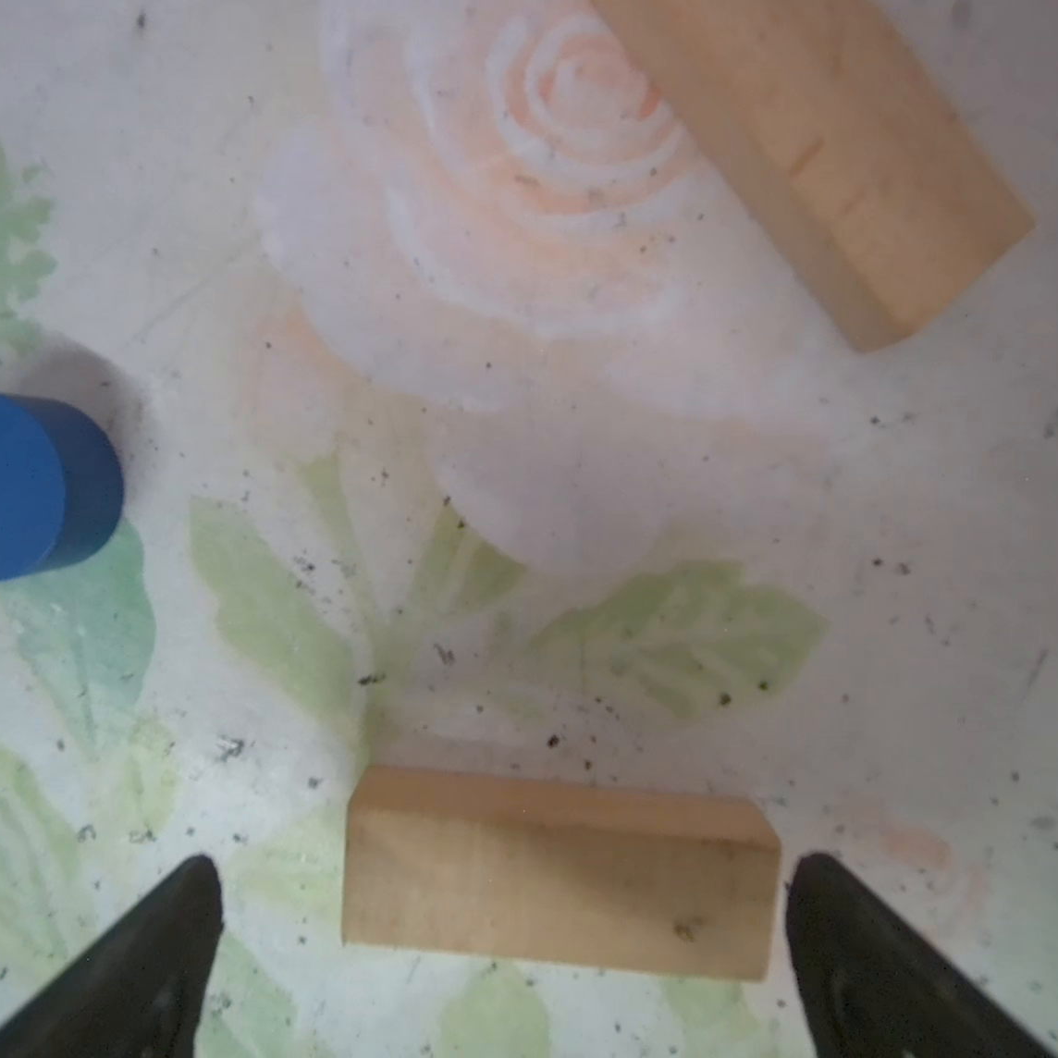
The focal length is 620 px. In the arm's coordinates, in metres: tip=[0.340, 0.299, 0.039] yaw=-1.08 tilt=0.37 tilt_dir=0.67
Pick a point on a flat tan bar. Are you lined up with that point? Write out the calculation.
Flat tan bar: pixel (558, 875)
Going straight down, the gripper lands at: (504, 840)
Gap right in the image ≈ 0.010 m
Gap up in the image ≈ -0.005 m
Image right, in the arm's axes = (cos(yaw), sin(yaw)) = (cos(-1.08), sin(-1.08)) = (0.471, -0.882)
Image up, in the arm's axes = (-sin(yaw), cos(yaw)) = (0.882, 0.471)
Move = gap right × image right + gap up × image up = 0.010 × (0.471, -0.882) + (-0.005) × (0.882, 0.471) = (0.000, -0.011) m
New position = tip + move = (0.340, 0.299) + (0.000, -0.011) = (0.340, 0.288) m
Length of the move = √(0.000² + (-0.011)²) = 0.011 m
Lined up (within 0.02 m)? 0.011 < 0.02, so yes
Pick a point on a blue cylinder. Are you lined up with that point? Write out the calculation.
Blue cylinder: pixel (7, 486)
Going straight down, the gripper lands at: (504, 840)
Gap right in the image ≈ -0.082 m
Gap up in the image ≈ 0.057 m
Image right, in the arm's axes = (cos(yaw), sin(yaw)) = (cos(-1.08), sin(-1.08)) = (0.471, -0.882)
Image up, in the arm's axes = (-sin(yaw), cos(yaw)) = (0.882, 0.471)
Move = gap right × image right + gap up × image up = -0.082 × (0.471, -0.882) + 0.057 × (0.882, 0.471) = (0.012, 0.099) m
New position = tip + move = (0.340, 0.299) + (0.012, 0.099) = (0.352, 0.398) m
Length of the move = √(0.012² + 0.099²) = 0.100 m
Lined up (within 0.02 m)? 0.100 ≥ 0.02, so no
